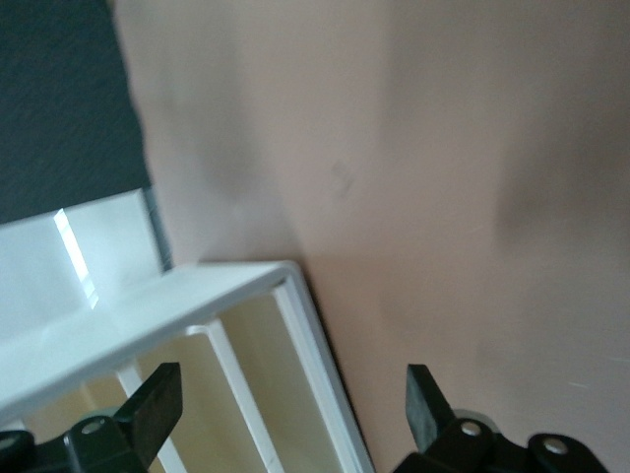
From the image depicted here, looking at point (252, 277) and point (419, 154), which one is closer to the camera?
point (419, 154)

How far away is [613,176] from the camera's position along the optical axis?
13.8 cm

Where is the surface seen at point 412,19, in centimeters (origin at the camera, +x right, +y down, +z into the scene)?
(4.5, -10.5, 18.0)

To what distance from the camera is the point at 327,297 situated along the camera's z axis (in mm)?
334

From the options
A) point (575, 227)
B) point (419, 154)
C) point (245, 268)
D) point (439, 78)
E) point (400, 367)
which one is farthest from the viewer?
point (245, 268)

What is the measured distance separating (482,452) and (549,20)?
0.146m

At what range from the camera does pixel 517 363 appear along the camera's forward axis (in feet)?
0.650

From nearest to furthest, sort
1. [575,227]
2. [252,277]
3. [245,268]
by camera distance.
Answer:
[575,227] → [252,277] → [245,268]

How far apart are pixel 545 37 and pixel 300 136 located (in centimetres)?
17.4

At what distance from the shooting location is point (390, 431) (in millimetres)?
325

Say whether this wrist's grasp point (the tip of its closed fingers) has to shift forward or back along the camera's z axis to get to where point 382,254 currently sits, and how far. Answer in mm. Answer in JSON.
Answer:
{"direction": "forward", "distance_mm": 91}

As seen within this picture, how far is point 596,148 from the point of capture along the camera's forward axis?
13.9 centimetres

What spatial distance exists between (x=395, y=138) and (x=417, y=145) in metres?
0.016

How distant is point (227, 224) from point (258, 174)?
0.124m

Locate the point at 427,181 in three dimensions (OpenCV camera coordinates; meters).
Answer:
(0.059, -0.032, 0.206)

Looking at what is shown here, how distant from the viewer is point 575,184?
0.149 m

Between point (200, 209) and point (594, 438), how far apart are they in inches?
18.80

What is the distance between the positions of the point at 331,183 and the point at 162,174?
444mm

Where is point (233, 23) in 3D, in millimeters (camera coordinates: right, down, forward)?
(-68, -175, 305)

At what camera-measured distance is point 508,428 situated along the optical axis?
0.716ft

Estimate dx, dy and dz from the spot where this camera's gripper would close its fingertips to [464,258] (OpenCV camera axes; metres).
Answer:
(0.088, -0.053, 0.039)

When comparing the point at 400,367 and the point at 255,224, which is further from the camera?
the point at 255,224

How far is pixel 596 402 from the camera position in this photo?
0.172 meters

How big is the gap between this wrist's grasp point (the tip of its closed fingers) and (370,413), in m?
0.208

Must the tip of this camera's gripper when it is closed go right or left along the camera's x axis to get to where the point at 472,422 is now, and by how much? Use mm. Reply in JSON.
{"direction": "right", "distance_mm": 54}

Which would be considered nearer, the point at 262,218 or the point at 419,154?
the point at 419,154

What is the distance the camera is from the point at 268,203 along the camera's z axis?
14.23 inches
